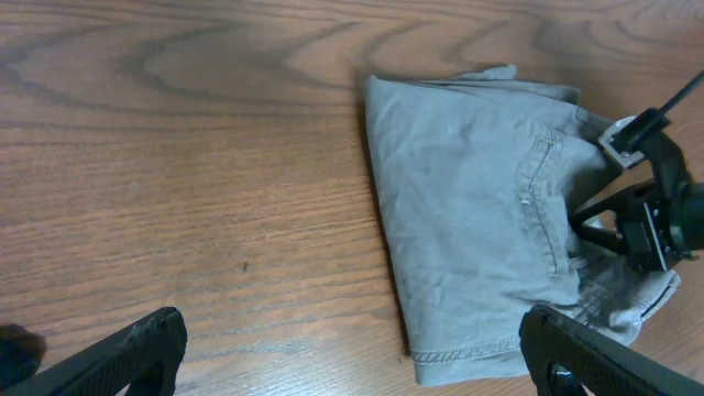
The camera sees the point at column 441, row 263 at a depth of 339 millimeters.
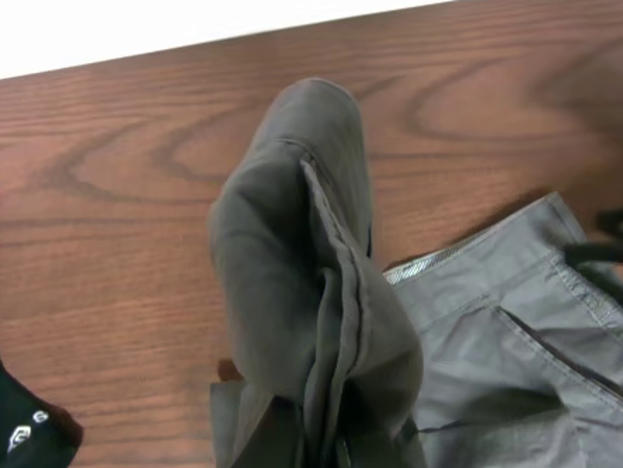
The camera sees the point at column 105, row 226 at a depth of 363 millimeters.
